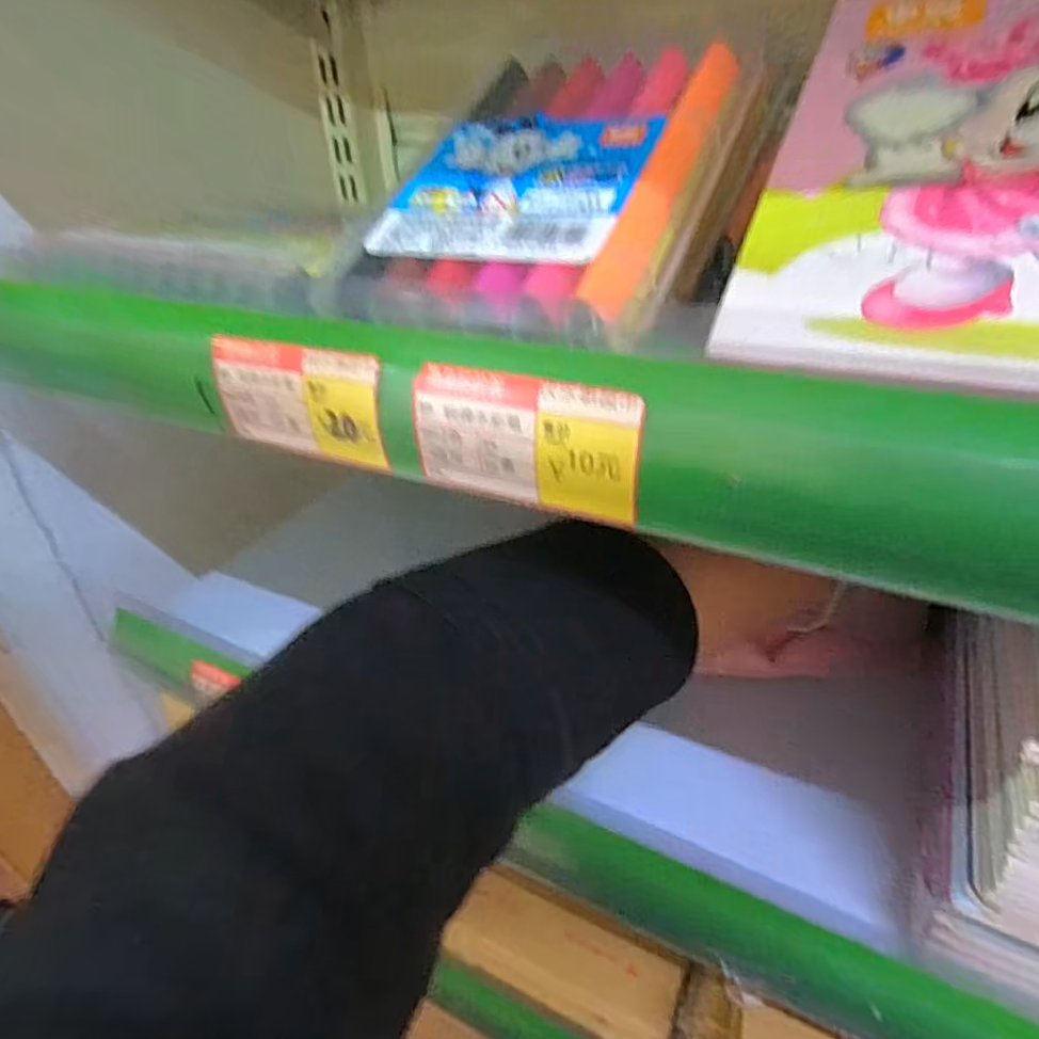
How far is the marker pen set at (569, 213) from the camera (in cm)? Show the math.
Edge pixels: (330, 305), (759, 72)
Real size ≈ 15.7 cm
Size in the image = √((759 − 330)² + (305 − 72)²) = 488 px
Focal length ≈ 670 px
Depth = focal length × real size / size in the image = 670 × 15.7 / 488 = 21.6 cm
